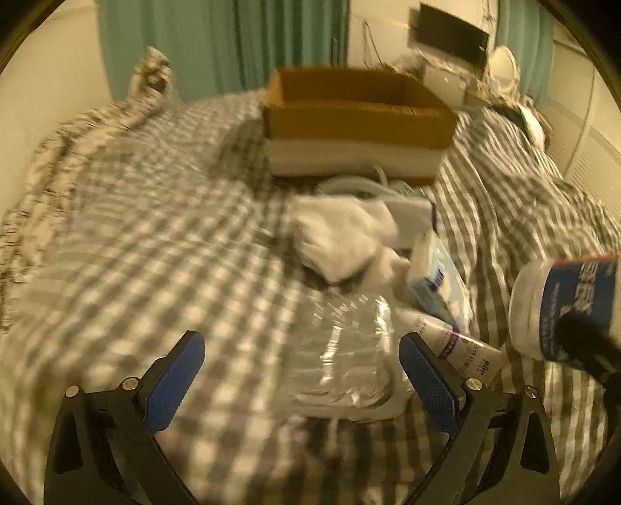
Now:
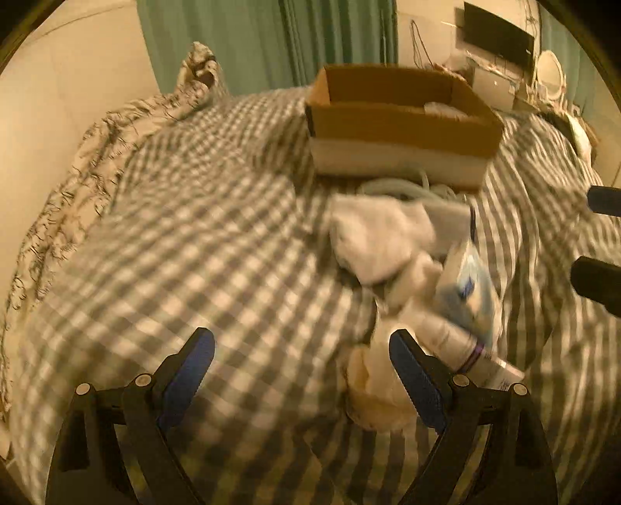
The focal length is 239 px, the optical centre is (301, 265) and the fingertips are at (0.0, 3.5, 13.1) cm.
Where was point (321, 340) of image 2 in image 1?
[296, 343]
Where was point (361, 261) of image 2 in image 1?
[328, 261]
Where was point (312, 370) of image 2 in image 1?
[293, 373]
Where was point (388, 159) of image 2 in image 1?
[344, 157]
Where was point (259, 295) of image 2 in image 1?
[229, 304]
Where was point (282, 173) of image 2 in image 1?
[238, 178]
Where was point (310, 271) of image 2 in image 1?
[277, 276]
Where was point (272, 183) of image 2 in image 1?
[229, 189]
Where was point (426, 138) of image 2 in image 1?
[382, 135]
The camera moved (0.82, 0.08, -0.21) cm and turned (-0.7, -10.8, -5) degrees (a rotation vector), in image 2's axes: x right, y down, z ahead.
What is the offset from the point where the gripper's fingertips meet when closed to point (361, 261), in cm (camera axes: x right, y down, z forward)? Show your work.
Match in image 1: (328, 261)
Lens distortion: too large to triangulate
Estimated depth ≈ 17.6 cm
Right of the camera = (x - centre x) × depth / focal length = (361 - 301) × 17.6 / 239 = 4.4 cm
Down from the camera = (y - centre y) × depth / focal length = (261 - 265) × 17.6 / 239 = -0.3 cm
Offset = (right, down, depth) - fingertips = (4.4, -0.3, 17.6) - (0.0, 3.5, 13.1) = (4.4, -3.8, 4.5) cm
Between the fingers? no
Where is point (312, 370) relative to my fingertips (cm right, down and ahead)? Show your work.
Match in image 1: (293, 373)
Lens distortion: too large to triangulate
Estimated depth ≈ 13.6 cm
Right of the camera ≈ 0.7 cm
Down from the camera ≈ 6.4 cm
Offset = (right, down, depth) - fingertips = (0.7, 6.4, 13.6) - (0.0, 3.5, 13.1) = (0.7, 2.9, 0.5) cm
Between the fingers? no
